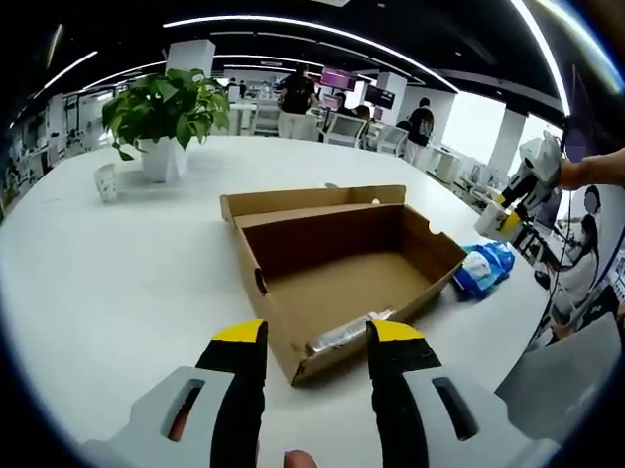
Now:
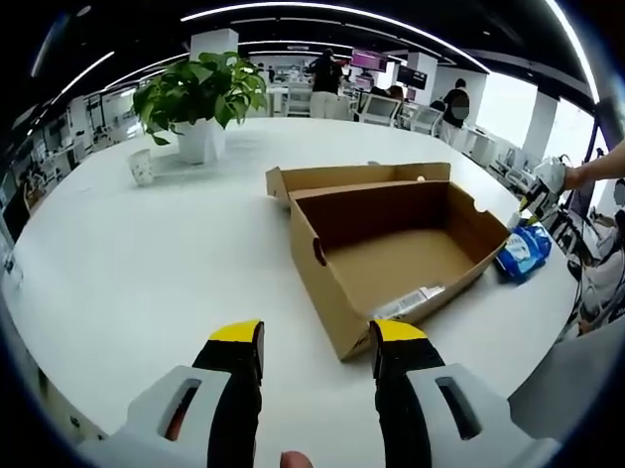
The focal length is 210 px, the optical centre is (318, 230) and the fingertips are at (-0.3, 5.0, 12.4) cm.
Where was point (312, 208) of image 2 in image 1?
[256, 237]
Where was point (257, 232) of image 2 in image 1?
[210, 256]
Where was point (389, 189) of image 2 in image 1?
[339, 215]
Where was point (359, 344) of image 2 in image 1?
[301, 372]
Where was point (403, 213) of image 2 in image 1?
[355, 237]
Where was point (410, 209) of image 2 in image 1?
[362, 233]
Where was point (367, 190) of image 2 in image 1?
[316, 217]
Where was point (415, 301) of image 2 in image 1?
[363, 326]
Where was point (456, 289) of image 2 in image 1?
[409, 311]
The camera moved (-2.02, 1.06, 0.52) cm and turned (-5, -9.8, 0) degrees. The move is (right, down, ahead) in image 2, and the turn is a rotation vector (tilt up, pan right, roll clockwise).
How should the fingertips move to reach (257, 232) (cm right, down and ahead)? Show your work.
Same point in image 1: (210, 256)
Lens distortion: small
Without the rotation = (210, 256) rotated by (5, 9.8, 0) degrees = (253, 236)
Shift in x = 253 − 257 = -4 px, too small to triangulate
Estimated depth ≈ 30.5 cm
Right of the camera ≈ -9.2 cm
Down from the camera ≈ 0.3 cm
Offset = (right, down, depth) − fingertips = (-9.2, 0.3, 30.5) − (-0.3, 5.0, 12.4) = (-8.9, -4.7, 18.1) cm
Would the fingertips close on that exact spot? no
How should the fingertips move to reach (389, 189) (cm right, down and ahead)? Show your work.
Same point in image 1: (339, 215)
Lens distortion: too large to triangulate
Estimated depth ≈ 27.3 cm
Right of the camera ≈ 9.7 cm
Down from the camera ≈ -5.5 cm
Offset = (right, down, depth) − fingertips = (9.7, -5.5, 27.3) − (-0.3, 5.0, 12.4) = (10.0, -10.5, 14.9) cm
Would the fingertips close on that exact spot? no
